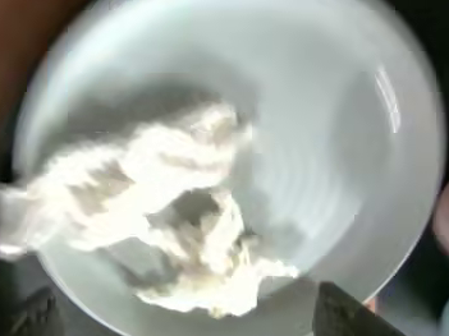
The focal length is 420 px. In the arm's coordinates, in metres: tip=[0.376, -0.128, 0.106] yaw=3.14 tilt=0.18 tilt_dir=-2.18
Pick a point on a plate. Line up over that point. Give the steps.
Plate: pixel (332, 120)
Going straight down, the gripper lands at: (166, 157)
Offset right in the image ≈ 0.082 m
Offset up in the image ≈ 0.017 m
Image right, in the arm's axes = (cos(yaw), sin(yaw)) = (cos(3.14), sin(3.14)) = (-1.000, 0.002)
Image up, in the arm's axes = (-sin(yaw), cos(yaw)) = (-0.002, -1.000)
Move = offset right · image right + offset up · image up = 0.082 · (-1.000, 0.002) + 0.017 · (-0.002, -1.000) = (-0.082, -0.017) m
Target = tip + move = (0.376, -0.128) + (-0.082, -0.017) = (0.294, -0.145) m
Length of the move = √((-0.082)² + (-0.017)²) = 0.084 m
Lined up before moving (within 0.02 m)? 0.084 ≥ 0.02, so no
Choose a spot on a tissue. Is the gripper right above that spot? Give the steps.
Tissue: pixel (152, 216)
Going straight down, the gripper lands at: (166, 157)
Offset right in the image ≈ -0.008 m
Offset up in the image ≈ -0.032 m
Image right, in the arm's axes = (cos(yaw), sin(yaw)) = (cos(3.14), sin(3.14)) = (-1.000, 0.002)
Image up, in the arm's axes = (-sin(yaw), cos(yaw)) = (-0.002, -1.000)
Move = offset right · image right + offset up · image up = -0.008 · (-1.000, 0.002) + (-0.032) · (-0.002, -1.000) = (0.008, 0.032) m
Target = tip + move = (0.376, -0.128) + (0.008, 0.032) = (0.384, -0.096) m
Length of the move = √(0.008² + 0.032²) = 0.033 m
Lined up (within 0.02 m)? 0.033 ≥ 0.02, so no
